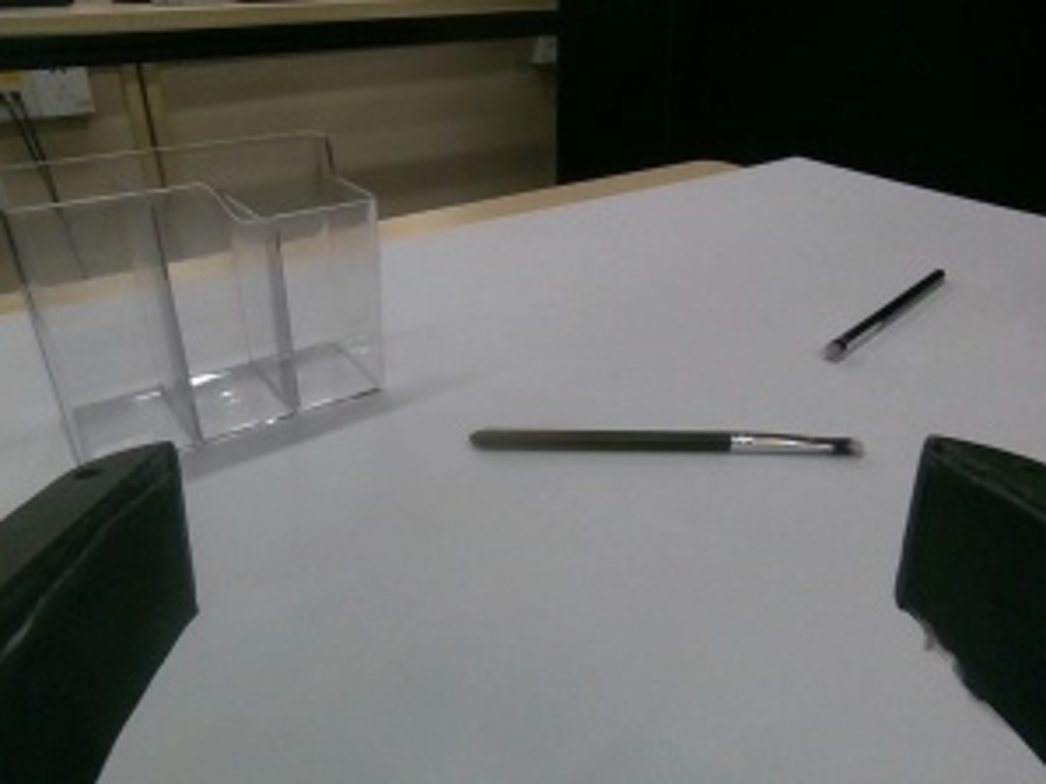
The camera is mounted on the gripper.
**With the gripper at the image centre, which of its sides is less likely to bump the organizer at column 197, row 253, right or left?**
Right.

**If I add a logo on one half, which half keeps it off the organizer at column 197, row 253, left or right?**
Right.

